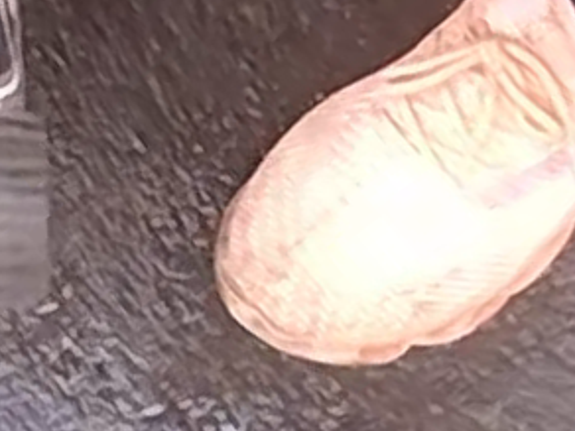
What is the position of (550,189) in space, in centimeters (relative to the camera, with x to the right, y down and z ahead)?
(11.1, -1.2, 55.4)

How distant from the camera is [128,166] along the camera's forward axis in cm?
57.9

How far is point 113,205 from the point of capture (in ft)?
1.880

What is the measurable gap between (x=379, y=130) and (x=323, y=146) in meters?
0.025

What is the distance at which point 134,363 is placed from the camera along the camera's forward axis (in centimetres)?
55.9

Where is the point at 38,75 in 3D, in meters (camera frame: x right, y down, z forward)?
(-0.119, -0.067, 0.577)

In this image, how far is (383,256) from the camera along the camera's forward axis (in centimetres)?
53.5

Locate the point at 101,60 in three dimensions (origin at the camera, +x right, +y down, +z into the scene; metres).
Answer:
(-0.090, -0.075, 0.586)

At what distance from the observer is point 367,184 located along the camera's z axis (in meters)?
0.535

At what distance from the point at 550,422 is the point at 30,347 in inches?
9.40

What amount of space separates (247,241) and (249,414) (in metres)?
0.082

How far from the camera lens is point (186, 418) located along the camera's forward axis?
55.7cm

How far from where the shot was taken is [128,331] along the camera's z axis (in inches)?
22.12

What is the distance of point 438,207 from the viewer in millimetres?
537

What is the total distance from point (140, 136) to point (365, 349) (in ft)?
0.470

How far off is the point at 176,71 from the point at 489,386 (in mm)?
206

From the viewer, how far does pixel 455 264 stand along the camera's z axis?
0.543 meters
